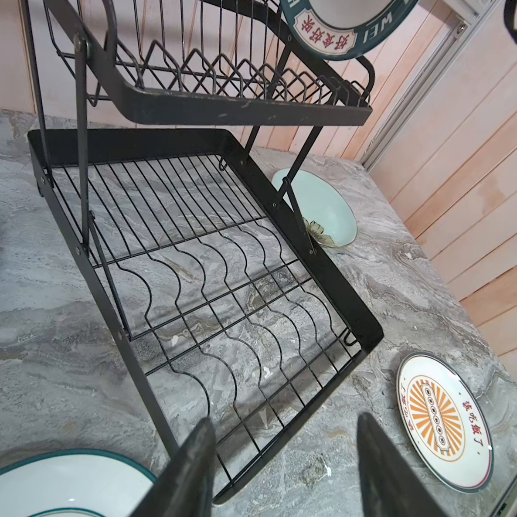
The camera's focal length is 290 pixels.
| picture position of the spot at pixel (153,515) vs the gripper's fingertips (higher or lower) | lower |
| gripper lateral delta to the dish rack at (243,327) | 0.052 meters to the left |
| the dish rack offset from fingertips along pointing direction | 0.250 meters |
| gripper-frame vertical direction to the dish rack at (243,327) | down |
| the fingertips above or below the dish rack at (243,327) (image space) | below |
